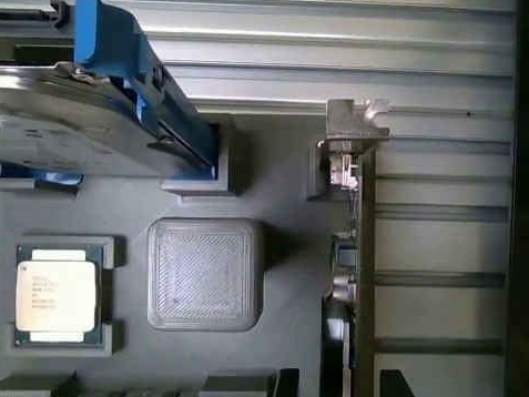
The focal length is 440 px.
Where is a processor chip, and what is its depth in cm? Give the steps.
Location: (57, 292)
Opposite edges: (16, 297), (97, 297)
Apparent size = 97 - 16 = 81 px
Real size: about 4.2 cm
Distance from the camera = focal length * real size / apparent size = 440 * 4.2 / 81 = 22.8 cm
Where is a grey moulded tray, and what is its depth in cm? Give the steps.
Location: (204, 273)
Opposite edges: (149, 275), (262, 275)
Apparent size = 262 - 149 = 113 px
Real size: about 2.8 cm
Distance from the camera = focal length * real size / apparent size = 440 * 2.8 / 113 = 10.9 cm
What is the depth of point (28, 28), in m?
0.10
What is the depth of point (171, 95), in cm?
13.6
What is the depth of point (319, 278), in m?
0.25
